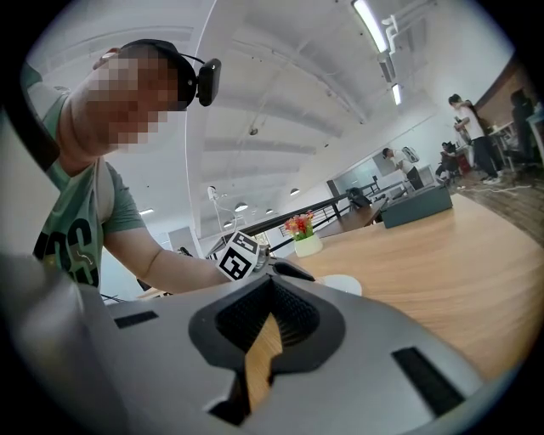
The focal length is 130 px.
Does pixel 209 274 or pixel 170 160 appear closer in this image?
pixel 209 274

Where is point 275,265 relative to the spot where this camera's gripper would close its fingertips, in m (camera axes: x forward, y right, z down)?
(0.164, 0.015, 0.056)

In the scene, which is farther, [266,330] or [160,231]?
[160,231]

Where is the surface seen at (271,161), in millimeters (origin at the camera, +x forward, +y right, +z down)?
(5225, -28, -2324)

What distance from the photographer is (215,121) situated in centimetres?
248.1

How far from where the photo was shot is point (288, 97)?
2438 millimetres

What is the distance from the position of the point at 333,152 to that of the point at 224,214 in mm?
6438

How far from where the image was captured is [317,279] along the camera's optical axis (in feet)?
0.96

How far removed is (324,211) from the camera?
20.870 ft

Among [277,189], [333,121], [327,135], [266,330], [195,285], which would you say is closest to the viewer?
[266,330]

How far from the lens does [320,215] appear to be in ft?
22.96

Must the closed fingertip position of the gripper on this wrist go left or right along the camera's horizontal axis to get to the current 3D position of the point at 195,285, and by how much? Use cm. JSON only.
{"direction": "left", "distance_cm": 16.5}

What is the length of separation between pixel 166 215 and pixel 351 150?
8343 millimetres

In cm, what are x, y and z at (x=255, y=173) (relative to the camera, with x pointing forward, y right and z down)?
(559.5, -75.3, -188.2)

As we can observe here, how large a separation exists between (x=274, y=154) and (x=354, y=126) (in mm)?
3708

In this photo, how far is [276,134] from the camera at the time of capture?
154.31 inches

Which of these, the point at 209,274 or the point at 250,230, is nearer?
the point at 209,274

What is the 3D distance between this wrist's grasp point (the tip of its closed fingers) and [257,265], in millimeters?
143

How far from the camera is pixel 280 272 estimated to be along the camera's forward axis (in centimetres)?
26.1

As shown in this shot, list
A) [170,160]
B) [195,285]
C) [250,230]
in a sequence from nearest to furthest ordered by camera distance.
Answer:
1. [195,285]
2. [250,230]
3. [170,160]

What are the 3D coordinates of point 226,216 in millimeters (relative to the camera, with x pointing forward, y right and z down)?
(6989, -2561, 33)

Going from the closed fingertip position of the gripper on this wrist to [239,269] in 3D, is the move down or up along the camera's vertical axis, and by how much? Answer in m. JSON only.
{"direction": "down", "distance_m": 0.046}

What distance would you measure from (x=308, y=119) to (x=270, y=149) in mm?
1662

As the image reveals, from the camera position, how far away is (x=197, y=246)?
4.61m

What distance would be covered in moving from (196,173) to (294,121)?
3122mm

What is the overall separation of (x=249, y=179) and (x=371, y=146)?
218.91 inches

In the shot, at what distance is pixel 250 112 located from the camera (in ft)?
8.57
